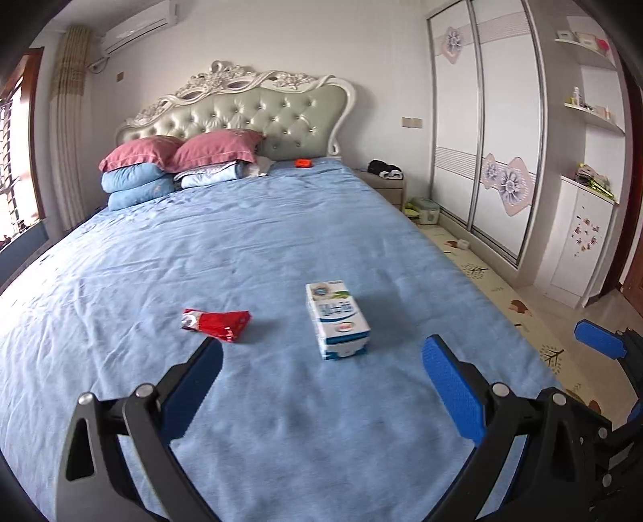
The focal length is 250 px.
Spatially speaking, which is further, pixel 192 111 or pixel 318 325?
pixel 192 111

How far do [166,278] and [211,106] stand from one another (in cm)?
173.0

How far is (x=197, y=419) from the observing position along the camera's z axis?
0.644ft

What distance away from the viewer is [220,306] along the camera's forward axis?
36.3 centimetres

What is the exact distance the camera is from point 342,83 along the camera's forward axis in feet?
4.928

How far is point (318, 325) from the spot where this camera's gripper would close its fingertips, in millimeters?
142

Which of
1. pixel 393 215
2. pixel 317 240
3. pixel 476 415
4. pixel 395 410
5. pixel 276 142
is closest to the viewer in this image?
pixel 476 415

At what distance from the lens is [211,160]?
1298 mm

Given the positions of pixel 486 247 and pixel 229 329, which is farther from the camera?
pixel 486 247

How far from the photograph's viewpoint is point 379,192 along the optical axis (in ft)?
5.647

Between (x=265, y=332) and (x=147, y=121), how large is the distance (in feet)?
7.289

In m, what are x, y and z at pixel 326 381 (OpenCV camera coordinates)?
(0.004, 0.117, 0.243)

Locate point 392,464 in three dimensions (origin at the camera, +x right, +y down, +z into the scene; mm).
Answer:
(59, 166, 156)

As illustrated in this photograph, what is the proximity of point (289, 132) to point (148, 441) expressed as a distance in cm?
194.4

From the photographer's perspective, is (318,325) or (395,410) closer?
(395,410)

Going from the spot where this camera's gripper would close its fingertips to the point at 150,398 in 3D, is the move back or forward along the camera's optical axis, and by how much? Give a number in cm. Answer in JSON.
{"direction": "back", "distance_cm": 7.2}

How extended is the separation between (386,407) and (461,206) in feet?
6.236

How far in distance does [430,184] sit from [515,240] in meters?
1.122

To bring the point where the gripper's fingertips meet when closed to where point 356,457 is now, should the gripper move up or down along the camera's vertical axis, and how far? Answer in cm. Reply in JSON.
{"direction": "down", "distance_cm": 12.7}

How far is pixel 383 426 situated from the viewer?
0.628 ft

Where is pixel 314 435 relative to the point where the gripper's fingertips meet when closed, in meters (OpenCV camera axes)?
(-0.007, 0.116, 0.059)

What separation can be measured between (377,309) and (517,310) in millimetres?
1178

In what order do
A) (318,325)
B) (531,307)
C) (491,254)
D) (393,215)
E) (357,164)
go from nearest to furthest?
1. (318,325)
2. (393,215)
3. (531,307)
4. (491,254)
5. (357,164)

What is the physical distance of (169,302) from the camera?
373 mm

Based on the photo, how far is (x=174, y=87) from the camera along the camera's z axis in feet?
4.420

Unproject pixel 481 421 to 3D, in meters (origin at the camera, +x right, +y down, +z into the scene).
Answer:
(0.051, 0.048, 0.056)

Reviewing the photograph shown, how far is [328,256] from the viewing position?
486 mm
